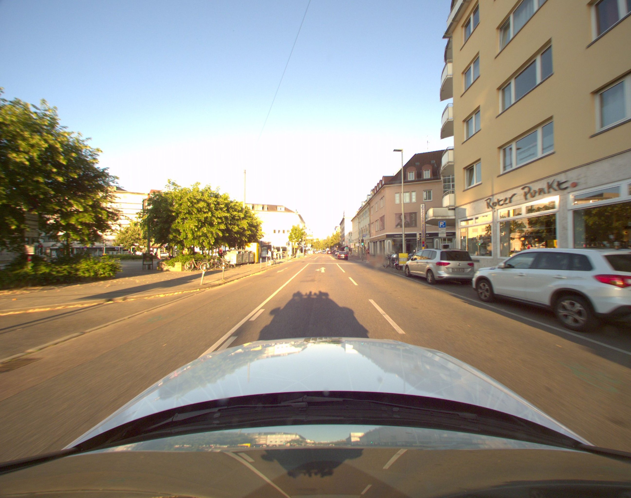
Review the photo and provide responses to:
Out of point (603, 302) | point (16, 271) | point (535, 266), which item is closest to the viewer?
point (603, 302)

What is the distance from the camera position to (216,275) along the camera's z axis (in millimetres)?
14917

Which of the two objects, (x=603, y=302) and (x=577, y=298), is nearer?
(x=603, y=302)

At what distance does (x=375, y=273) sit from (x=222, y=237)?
49.4 feet

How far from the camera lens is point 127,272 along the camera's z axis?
15894 mm

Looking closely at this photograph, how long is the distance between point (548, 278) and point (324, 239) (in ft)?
222

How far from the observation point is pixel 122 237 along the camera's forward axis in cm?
3697

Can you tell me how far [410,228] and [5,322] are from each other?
35.4m

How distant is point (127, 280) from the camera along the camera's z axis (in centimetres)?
1195

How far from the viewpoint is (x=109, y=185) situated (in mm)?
11858

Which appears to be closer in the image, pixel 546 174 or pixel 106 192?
pixel 546 174

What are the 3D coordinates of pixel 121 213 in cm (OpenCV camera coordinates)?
(-1048, -179, 1246)

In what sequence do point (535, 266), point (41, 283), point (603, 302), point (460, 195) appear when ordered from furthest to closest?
point (460, 195) > point (41, 283) > point (535, 266) > point (603, 302)

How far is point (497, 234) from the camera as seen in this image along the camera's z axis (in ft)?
41.4

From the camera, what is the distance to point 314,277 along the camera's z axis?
1285cm

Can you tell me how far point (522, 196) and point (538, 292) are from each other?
8.01 meters

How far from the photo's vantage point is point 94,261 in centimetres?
1221

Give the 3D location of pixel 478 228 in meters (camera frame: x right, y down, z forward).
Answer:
(10.93, -1.32, 16.22)

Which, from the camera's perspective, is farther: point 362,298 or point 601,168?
point 601,168

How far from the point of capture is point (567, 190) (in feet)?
29.5

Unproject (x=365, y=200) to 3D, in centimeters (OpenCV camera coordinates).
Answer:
(1091, -1121, 5643)

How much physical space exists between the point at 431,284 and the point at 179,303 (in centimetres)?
966

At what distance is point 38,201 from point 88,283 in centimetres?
387
